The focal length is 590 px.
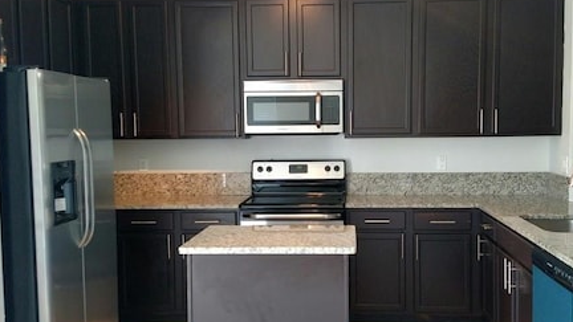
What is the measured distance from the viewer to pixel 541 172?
447 cm

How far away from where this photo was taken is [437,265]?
13.4 ft

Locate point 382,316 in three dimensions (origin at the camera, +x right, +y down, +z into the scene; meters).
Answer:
(0.69, 1.12, 4.17)

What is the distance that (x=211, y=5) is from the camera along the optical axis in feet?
14.3

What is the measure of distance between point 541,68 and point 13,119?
3.40 m

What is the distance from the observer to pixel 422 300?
4.12 meters

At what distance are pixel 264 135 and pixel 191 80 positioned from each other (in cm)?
69

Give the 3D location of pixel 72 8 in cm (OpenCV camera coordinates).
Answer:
(-154, -110, 434)

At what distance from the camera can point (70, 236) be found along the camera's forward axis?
3.10 metres

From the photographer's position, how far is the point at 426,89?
4.25 meters

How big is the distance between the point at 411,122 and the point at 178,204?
180 centimetres

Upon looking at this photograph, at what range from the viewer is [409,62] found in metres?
4.26

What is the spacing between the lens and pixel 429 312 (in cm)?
412

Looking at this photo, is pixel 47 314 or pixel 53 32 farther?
pixel 53 32

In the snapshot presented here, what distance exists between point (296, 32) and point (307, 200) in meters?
1.24

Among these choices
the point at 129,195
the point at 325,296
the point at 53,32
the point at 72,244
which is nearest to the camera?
the point at 325,296

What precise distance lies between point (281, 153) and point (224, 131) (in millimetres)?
551

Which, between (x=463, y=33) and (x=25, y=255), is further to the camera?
(x=463, y=33)

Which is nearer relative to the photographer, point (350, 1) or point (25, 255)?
point (25, 255)

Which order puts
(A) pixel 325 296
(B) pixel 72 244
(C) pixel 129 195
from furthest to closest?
(C) pixel 129 195, (B) pixel 72 244, (A) pixel 325 296

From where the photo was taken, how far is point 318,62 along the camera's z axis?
431 cm

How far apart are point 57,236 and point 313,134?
2040 mm

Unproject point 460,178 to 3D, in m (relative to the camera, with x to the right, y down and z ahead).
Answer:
(1.37, 0.14, 4.55)
